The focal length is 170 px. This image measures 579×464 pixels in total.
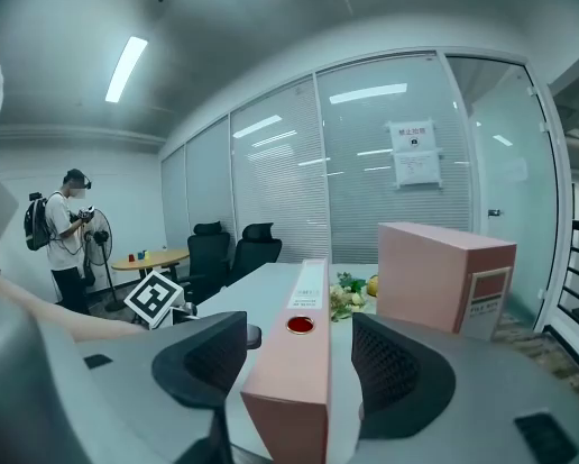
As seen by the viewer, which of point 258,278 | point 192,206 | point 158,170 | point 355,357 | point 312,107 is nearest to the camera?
point 355,357

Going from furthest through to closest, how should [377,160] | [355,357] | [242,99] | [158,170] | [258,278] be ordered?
[158,170]
[242,99]
[377,160]
[258,278]
[355,357]

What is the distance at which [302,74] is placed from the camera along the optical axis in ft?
4.099

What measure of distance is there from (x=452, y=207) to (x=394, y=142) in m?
0.627

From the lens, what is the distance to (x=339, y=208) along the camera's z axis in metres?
1.313

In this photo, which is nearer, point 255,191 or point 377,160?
point 377,160

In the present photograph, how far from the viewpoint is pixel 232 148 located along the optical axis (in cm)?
181.4

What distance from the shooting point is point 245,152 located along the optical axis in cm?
172.6

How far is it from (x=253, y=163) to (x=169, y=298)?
5.617 ft

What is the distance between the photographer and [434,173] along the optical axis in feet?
2.999

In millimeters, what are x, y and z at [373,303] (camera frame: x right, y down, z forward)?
(309, 268, 562)

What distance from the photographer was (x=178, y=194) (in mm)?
2595

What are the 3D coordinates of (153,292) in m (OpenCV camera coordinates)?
(-0.189, 0.084, 0.192)

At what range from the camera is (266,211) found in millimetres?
1674

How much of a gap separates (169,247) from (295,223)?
2.952 m

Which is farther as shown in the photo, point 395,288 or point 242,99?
point 242,99

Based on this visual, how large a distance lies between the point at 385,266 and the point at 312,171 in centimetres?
124.8

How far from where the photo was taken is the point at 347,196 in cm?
126.9

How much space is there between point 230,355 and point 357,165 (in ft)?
4.507

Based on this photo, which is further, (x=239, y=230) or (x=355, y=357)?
(x=239, y=230)

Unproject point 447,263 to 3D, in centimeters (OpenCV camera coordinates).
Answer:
(12.6, 2.6, 10.5)

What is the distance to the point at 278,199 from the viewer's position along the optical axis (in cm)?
158.2

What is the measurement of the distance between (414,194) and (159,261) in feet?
7.782
